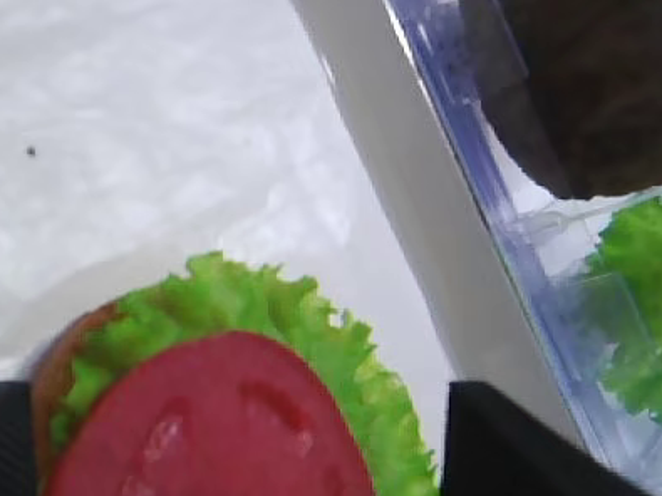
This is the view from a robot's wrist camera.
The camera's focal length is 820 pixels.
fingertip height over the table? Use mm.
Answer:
approximately 70mm
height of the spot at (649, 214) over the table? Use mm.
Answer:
approximately 32mm
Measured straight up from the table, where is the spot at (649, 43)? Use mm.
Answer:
approximately 63mm
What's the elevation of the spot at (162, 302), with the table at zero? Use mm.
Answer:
approximately 22mm
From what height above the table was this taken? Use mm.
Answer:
approximately 170mm
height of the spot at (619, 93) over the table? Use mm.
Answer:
approximately 49mm
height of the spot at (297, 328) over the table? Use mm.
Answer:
approximately 21mm
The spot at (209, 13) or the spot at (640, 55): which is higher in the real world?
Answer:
the spot at (640, 55)
